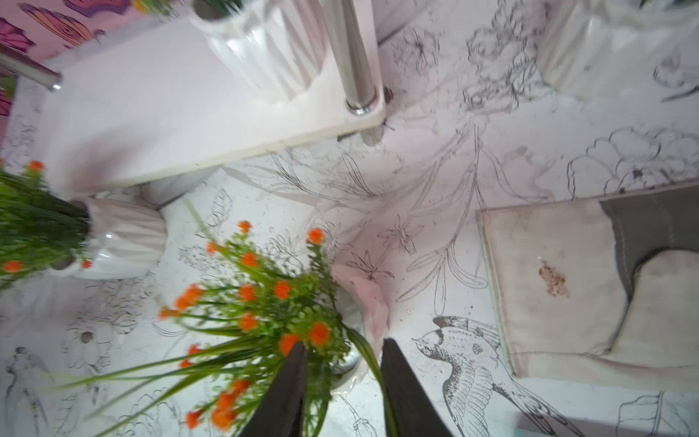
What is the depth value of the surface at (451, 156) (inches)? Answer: Roughly 10.2 inches
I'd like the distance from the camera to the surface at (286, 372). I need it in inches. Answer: Roughly 3.1 inches
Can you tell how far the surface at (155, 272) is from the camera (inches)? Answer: Roughly 13.1 inches
